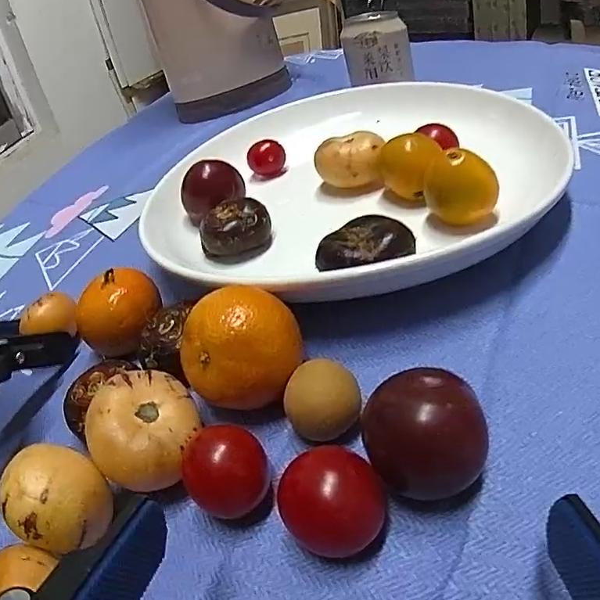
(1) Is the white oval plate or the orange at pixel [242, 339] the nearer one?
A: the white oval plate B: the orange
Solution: B
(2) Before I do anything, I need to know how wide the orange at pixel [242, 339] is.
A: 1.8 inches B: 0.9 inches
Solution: A
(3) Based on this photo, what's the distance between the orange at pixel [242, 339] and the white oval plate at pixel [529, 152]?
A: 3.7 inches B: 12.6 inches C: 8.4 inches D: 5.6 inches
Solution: C
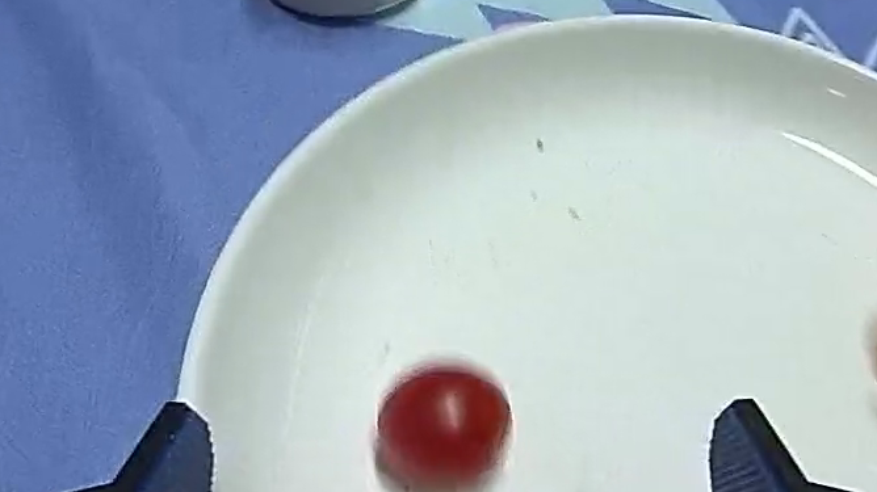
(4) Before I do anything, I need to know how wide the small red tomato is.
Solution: 1.1 inches.
